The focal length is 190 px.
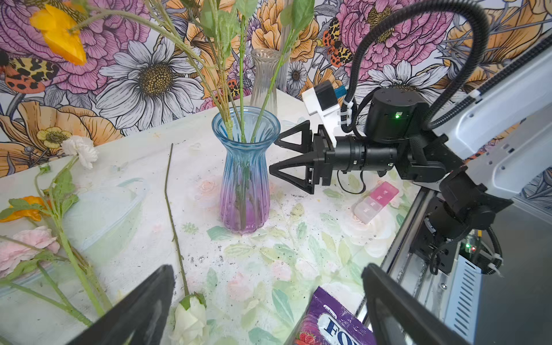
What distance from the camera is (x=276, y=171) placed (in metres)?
0.32

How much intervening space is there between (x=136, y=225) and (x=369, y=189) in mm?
557

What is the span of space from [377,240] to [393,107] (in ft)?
0.92

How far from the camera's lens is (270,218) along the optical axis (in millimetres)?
433

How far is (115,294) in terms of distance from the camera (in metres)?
0.31

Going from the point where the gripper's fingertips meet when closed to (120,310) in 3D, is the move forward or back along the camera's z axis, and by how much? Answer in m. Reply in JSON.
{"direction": "back", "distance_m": 0.029}

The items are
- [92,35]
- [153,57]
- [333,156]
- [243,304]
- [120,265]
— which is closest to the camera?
[333,156]

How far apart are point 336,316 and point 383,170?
234mm

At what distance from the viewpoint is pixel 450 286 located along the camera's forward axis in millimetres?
362

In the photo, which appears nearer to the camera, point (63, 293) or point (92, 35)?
point (63, 293)

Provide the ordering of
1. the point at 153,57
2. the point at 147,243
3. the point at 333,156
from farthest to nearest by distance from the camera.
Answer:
1. the point at 153,57
2. the point at 147,243
3. the point at 333,156

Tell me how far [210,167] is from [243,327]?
1.145ft

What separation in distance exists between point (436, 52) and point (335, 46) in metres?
0.32

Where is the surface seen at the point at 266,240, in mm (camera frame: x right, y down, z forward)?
(-5, 142, 396)

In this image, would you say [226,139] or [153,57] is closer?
[226,139]

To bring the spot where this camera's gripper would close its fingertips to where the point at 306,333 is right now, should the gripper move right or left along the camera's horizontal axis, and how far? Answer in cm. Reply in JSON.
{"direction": "right", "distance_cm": 5.5}

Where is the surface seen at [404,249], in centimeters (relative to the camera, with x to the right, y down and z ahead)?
(28.7, 16.6, 40.8)

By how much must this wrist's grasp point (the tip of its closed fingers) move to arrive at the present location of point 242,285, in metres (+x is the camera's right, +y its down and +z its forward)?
(-0.045, 0.142, 0.241)

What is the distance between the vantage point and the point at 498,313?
33.8cm

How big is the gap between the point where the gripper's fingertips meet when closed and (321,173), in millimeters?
230

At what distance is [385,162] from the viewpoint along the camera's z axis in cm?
31.8

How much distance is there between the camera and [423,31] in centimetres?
56.2

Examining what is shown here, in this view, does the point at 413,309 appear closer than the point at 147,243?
Yes

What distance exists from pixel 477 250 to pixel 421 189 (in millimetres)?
165

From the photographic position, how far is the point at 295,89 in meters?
0.97

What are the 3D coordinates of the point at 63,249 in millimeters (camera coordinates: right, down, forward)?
(-372, 143, 351)

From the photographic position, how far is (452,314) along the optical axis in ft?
1.09
